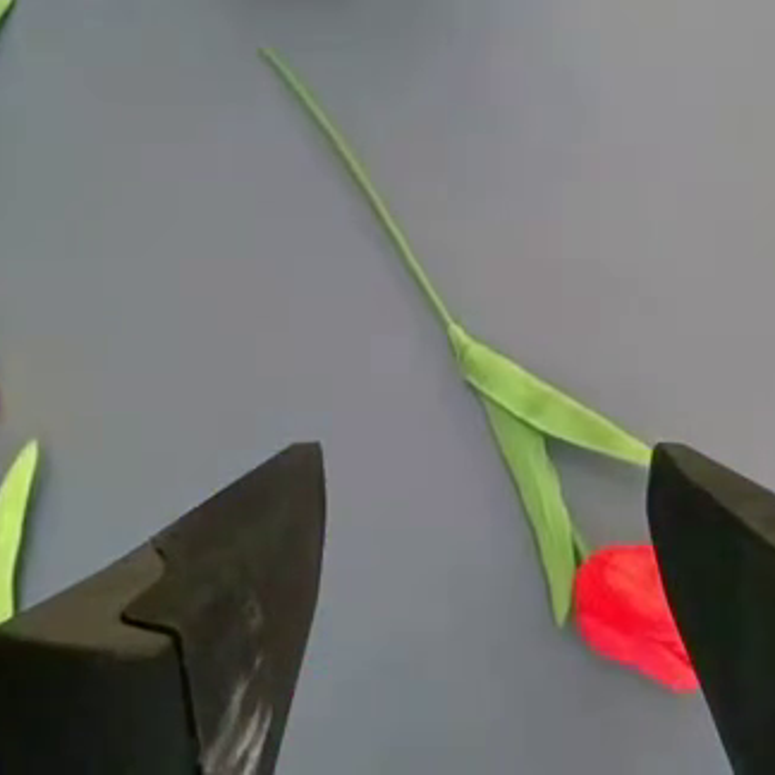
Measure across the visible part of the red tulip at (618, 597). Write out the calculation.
Actual span ≈ 3.9 cm
Edge pixels: (602, 548), (645, 675)
Apparent span = sqrt((645 - 602)^2 + (675 - 548)^2) = 134 px
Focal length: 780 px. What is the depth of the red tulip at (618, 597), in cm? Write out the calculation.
Depth = focal length * actual span / apparent span = 780 * 3.9 / 134 = 22.7 cm
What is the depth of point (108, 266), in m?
0.371
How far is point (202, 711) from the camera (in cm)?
6.2
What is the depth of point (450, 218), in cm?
32.5
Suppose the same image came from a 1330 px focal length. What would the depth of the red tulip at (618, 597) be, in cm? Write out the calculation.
Depth = focal length * actual span / apparent span = 1330 * 3.9 / 134 = 38.7 cm
